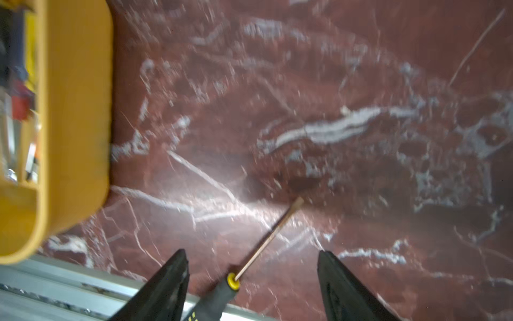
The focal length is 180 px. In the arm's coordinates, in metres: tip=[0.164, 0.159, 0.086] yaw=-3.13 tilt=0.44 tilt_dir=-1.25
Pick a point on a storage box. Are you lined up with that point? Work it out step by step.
Storage box: pixel (75, 111)
Spot straight below the gripper: (264, 210)
Offset right in the image: about -0.148 m
Offset up in the image: about 0.083 m
Image right, in the arm's axes = (cos(yaw), sin(yaw)) = (cos(-3.13), sin(-3.13)) = (-1.000, -0.012)
Image up, in the arm's axes = (-sin(yaw), cos(yaw)) = (0.012, -1.000)
Move = offset right * image right + offset up * image up = -0.148 * (-1.000, -0.012) + 0.083 * (0.012, -1.000) = (0.149, -0.081) m
Goal = tip + move = (0.164, 0.159) + (0.149, -0.081) = (0.313, 0.078) m
Distance to move = sqrt(0.149^2 + (-0.081)^2) = 0.170 m
Lined up (within 0.02 m)? 0.170 >= 0.02, so no
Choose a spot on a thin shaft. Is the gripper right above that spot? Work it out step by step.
Thin shaft: pixel (266, 239)
Spot straight below the gripper: (264, 210)
Offset right in the image: about 0.002 m
Offset up in the image: about -0.027 m
Image right, in the arm's axes = (cos(yaw), sin(yaw)) = (cos(-3.13), sin(-3.13)) = (-1.000, -0.012)
Image up, in the arm's axes = (-sin(yaw), cos(yaw)) = (0.012, -1.000)
Move = offset right * image right + offset up * image up = 0.002 * (-1.000, -0.012) + (-0.027) * (0.012, -1.000) = (-0.002, 0.027) m
Goal = tip + move = (0.164, 0.159) + (-0.002, 0.027) = (0.162, 0.186) m
Distance to move = sqrt((-0.002)^2 + 0.027^2) = 0.027 m
Lined up (within 0.02 m)? 0.027 >= 0.02, so no
